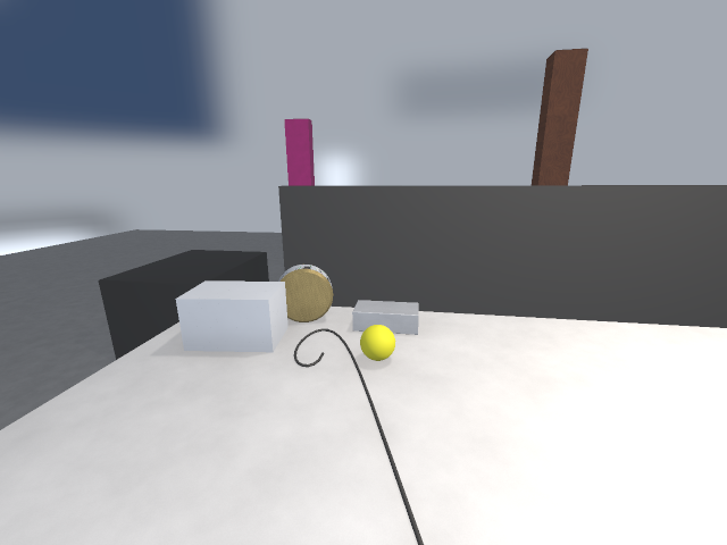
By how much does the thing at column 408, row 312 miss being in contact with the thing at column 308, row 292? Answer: 1.4 in
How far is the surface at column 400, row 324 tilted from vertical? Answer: 0 deg
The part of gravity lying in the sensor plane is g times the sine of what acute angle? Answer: 74 deg
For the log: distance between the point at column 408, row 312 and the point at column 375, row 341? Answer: 4.0 in
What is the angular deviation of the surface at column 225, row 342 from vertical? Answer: 0 deg
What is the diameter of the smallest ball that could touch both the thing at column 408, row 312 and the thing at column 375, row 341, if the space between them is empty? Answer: 2.0 in
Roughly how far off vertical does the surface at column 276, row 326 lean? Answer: 0 deg
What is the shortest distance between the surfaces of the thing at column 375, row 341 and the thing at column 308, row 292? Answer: 4.2 in
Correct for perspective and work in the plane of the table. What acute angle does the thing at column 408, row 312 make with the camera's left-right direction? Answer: 9 deg
